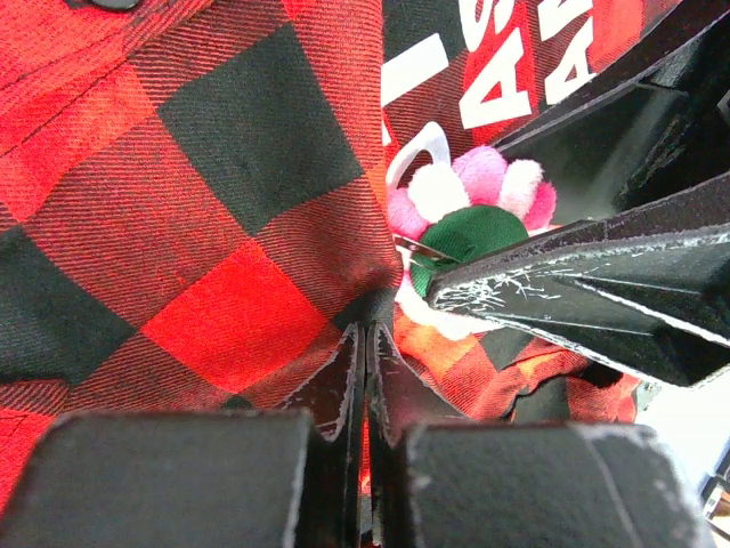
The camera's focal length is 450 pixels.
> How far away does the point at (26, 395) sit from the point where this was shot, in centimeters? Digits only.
9.7
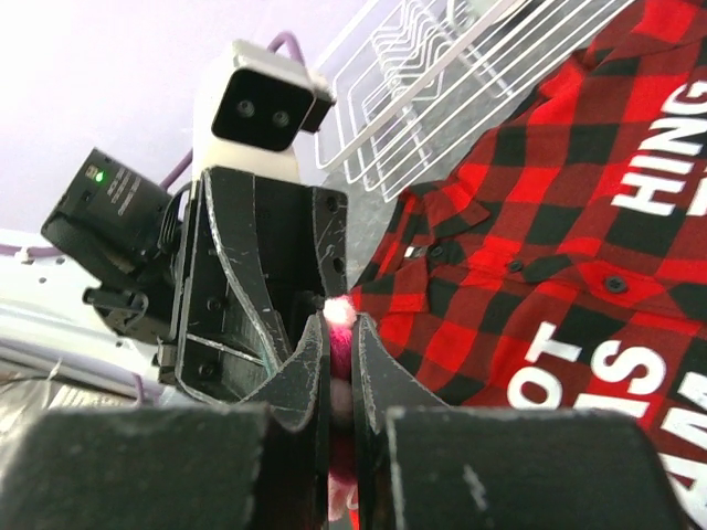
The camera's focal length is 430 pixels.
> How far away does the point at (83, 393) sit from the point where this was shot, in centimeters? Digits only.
74.0
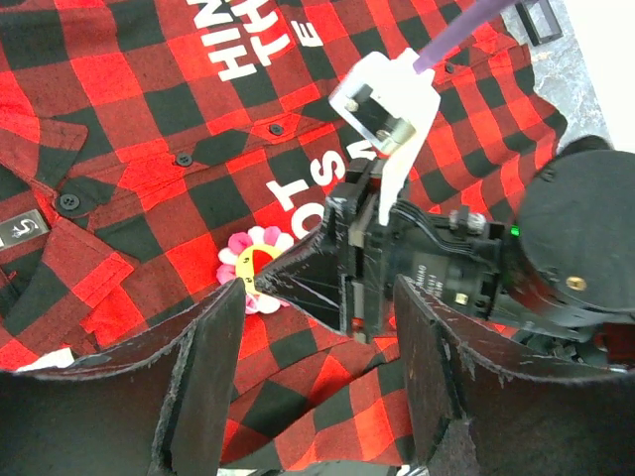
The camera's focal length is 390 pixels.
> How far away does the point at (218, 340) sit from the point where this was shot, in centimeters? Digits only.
11.1
